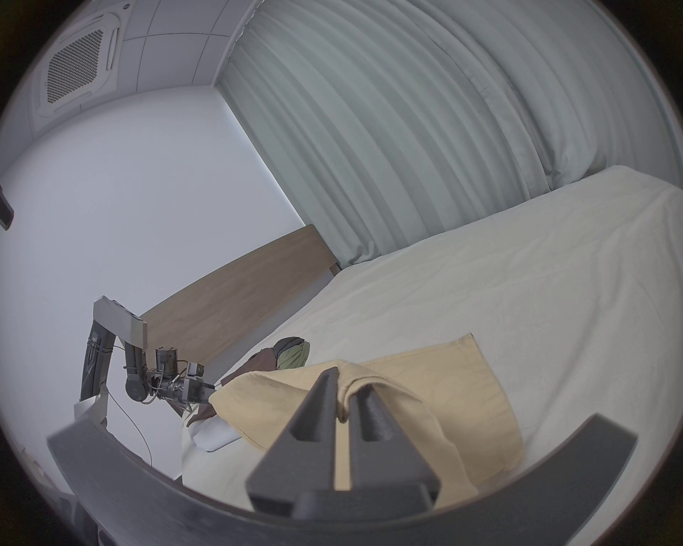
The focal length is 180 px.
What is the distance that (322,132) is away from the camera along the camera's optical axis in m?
1.05

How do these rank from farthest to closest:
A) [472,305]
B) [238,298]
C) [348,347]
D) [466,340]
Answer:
[238,298] → [348,347] → [472,305] → [466,340]

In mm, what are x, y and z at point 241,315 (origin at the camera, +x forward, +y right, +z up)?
(963, -567, -232)

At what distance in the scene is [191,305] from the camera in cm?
81.3

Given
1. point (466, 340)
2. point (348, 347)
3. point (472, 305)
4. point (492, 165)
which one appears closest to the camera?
point (466, 340)

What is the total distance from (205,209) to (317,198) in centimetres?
80.3

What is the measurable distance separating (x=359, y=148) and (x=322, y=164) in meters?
0.31

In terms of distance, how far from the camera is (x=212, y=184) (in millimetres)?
1083

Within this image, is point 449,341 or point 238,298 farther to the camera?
point 238,298

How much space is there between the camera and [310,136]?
1084 millimetres

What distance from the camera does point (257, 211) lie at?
127.7 centimetres

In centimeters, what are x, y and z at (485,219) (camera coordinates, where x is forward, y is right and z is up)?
(75.8, 72.9, 27.7)

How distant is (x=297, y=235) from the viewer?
1.38 m

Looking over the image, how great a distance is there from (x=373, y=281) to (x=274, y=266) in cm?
68.5

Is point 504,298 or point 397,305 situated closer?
point 504,298

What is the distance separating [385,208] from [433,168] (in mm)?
377

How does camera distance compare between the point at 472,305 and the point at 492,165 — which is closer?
the point at 472,305

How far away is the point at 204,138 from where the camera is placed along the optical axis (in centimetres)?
106.6

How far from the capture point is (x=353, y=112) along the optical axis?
0.89 meters

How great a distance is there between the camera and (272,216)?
1.35 meters

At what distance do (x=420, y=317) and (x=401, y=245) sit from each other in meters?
0.84

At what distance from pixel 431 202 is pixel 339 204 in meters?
0.63

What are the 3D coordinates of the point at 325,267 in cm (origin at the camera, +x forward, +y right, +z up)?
(143.6, -11.7, 5.8)
